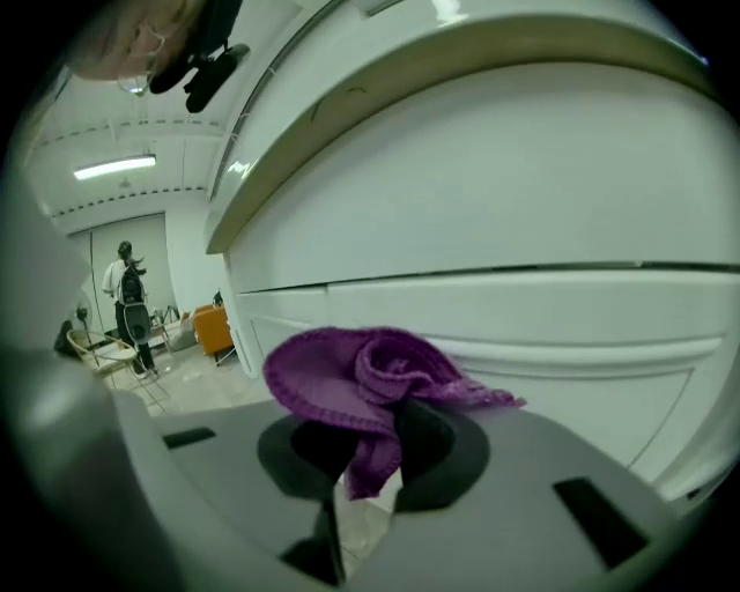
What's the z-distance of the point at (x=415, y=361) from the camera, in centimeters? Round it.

9

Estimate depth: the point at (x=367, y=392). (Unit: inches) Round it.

3

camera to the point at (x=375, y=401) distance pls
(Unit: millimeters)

82

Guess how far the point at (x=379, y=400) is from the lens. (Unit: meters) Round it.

0.08

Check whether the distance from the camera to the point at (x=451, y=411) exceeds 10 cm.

nope

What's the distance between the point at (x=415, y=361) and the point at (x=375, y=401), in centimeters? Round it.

3

